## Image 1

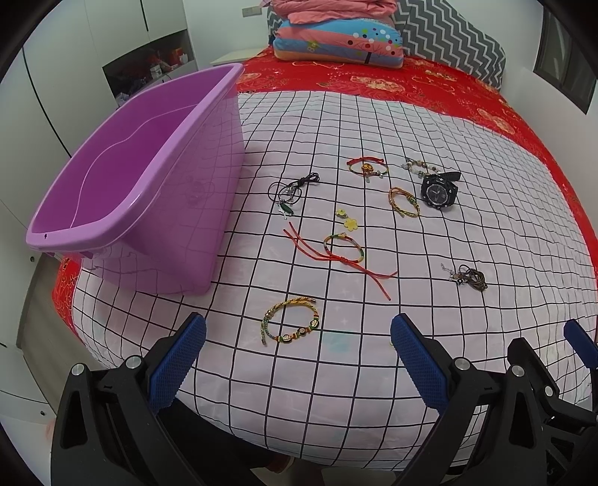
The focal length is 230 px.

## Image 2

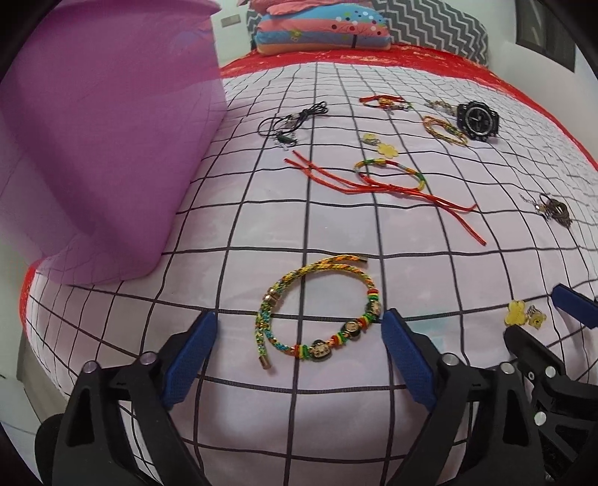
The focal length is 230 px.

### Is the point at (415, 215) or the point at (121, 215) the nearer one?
The point at (121, 215)

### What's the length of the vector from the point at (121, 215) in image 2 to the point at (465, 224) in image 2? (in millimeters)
221 millimeters

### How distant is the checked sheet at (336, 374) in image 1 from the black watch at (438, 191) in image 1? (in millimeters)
315 millimeters

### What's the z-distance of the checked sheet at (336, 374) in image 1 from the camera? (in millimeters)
224 millimeters

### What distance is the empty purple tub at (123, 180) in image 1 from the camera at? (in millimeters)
309 millimeters

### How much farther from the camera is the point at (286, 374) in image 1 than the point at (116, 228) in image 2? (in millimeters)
127 millimeters

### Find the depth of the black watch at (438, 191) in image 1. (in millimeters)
321 millimeters

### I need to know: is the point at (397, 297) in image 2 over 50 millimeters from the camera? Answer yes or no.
Yes

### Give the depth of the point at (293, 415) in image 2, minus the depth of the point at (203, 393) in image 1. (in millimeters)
-133 millimeters

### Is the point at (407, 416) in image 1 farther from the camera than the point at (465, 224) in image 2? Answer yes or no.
Yes

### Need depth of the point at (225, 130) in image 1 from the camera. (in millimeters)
273 millimeters

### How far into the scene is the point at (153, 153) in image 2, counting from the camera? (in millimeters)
125 millimeters

